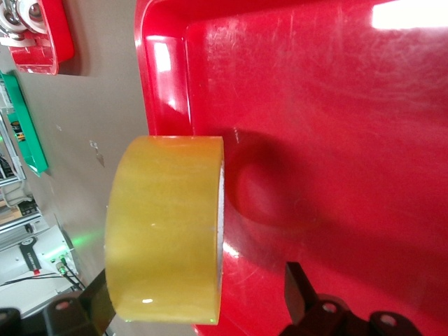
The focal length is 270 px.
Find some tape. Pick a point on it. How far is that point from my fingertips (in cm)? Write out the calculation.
Where the fingertips would meet: pixel (207, 267), depth ≈ 16.4 cm
Tape: pixel (168, 224), depth ≈ 11.5 cm
Ahead = object depth − fingertip depth = 11.5 − 16.4 = -4.9 cm
Right of the fingertips ≈ -1.3 cm
Down from the fingertips ≈ -3.6 cm
Total distance = √(ahead² + right² + down²) = √((-4.9)² + (-1.3)² + (-3.6)²) = 6.2 cm
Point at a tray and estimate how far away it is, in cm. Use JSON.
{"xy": [315, 104], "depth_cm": 14.2}
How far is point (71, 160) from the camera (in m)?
0.600
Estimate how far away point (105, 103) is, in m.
0.354
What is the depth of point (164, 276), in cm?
11.4
